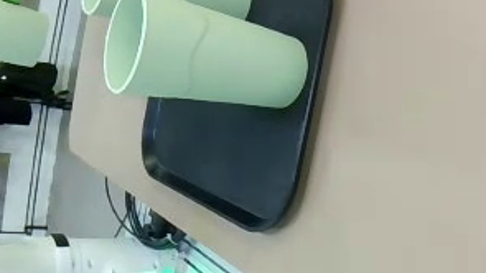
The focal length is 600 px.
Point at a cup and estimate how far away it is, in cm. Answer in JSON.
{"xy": [172, 46], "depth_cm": 43.2}
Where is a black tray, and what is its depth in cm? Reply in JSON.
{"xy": [234, 157], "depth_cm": 60.5}
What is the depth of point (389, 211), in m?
0.420
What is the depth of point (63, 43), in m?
4.187
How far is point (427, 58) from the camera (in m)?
0.392
